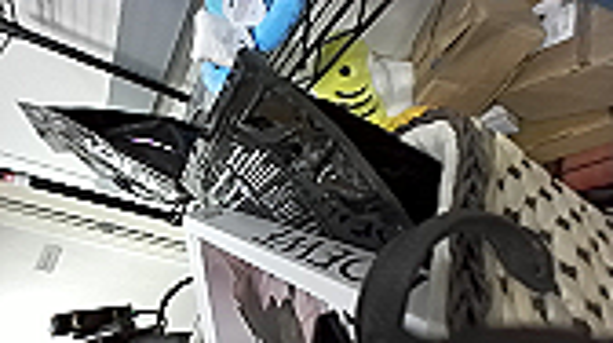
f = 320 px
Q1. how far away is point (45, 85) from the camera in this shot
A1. 89.7 cm

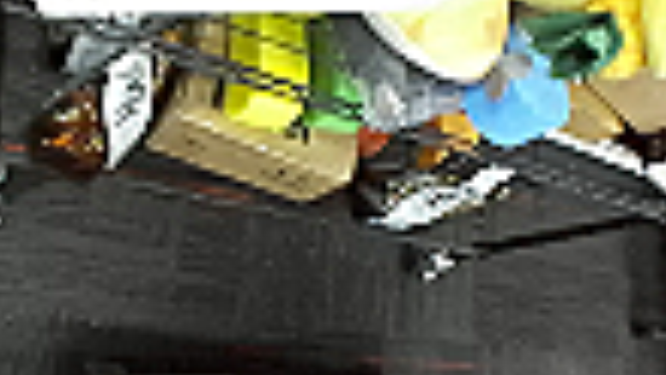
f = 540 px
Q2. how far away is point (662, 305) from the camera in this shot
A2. 179.6 cm

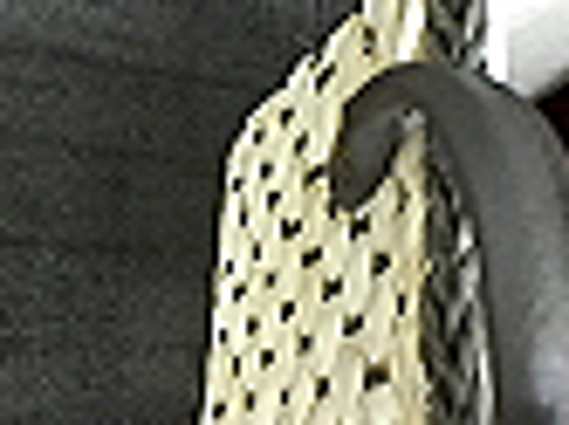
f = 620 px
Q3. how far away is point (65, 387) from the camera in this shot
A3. 40.2 cm

